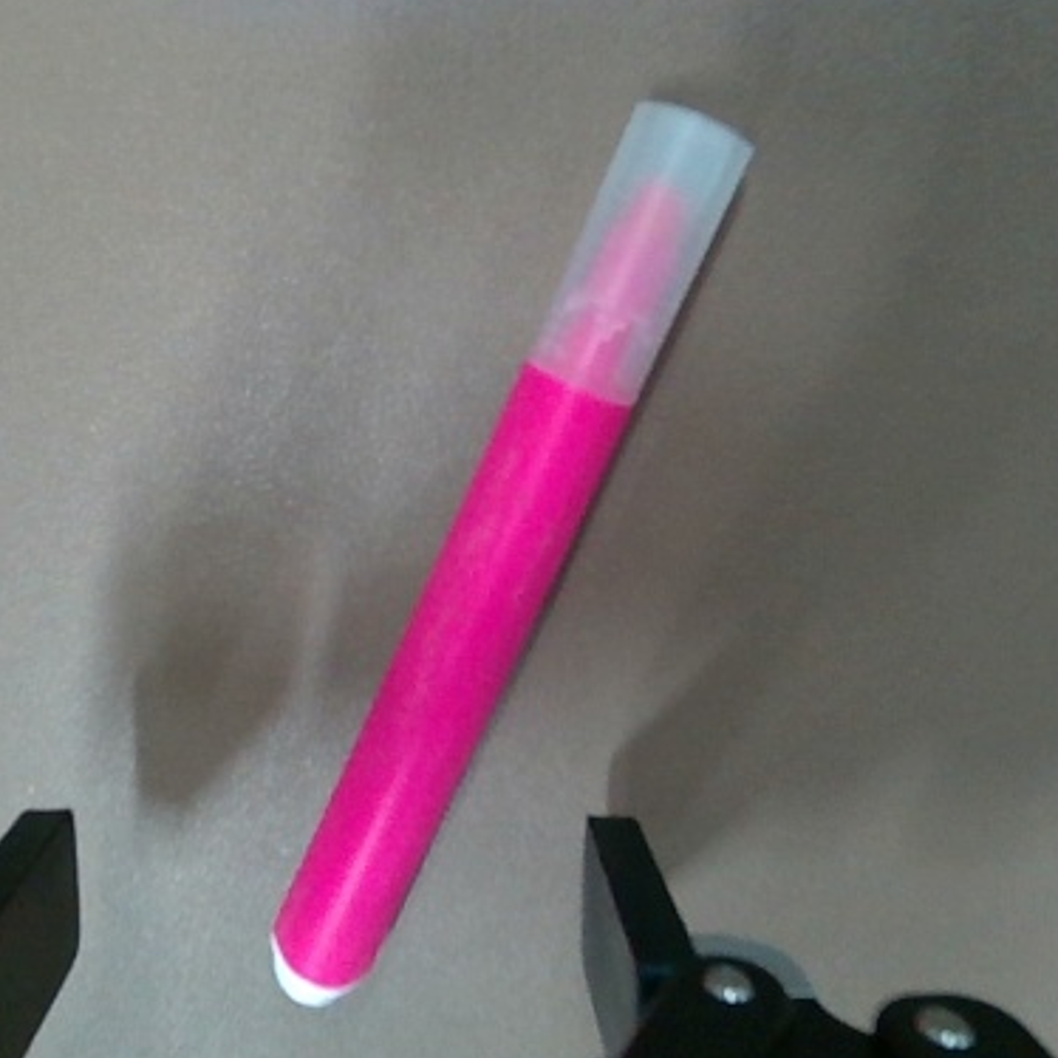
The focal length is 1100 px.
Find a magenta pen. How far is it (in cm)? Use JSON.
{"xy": [496, 603], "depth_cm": 14.7}
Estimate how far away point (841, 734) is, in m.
0.152
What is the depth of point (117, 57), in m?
0.155
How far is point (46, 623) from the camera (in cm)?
17.0
